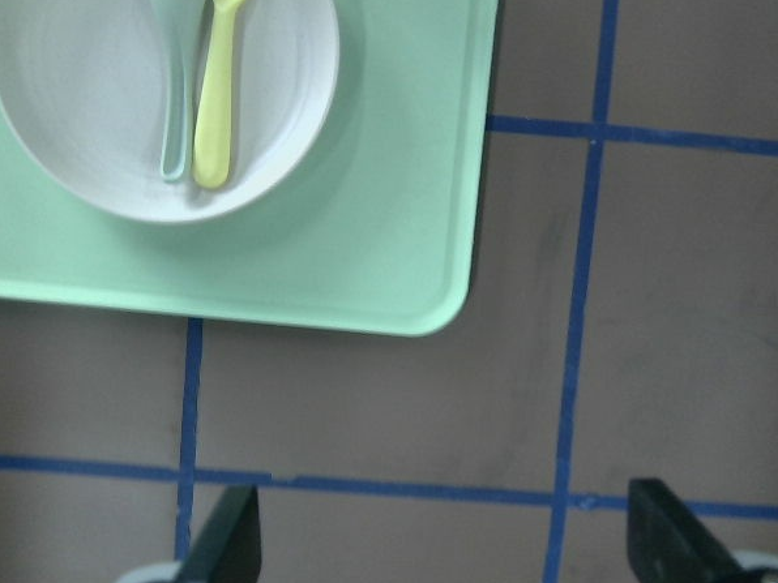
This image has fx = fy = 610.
Operator: Looking at this image, which object is farther from the gripper's fingertips: the tray seen at [392, 223] or the plate seen at [80, 80]?
Robot: The plate
Operator: The tray seen at [392, 223] stays where it is. Does the fork seen at [219, 80] need to be moved left or right to reach it?
Robot: Right
Operator: Quick one: in the image, is the fork seen at [219, 80] down or up from the tray seen at [392, 223]?
Robot: Up
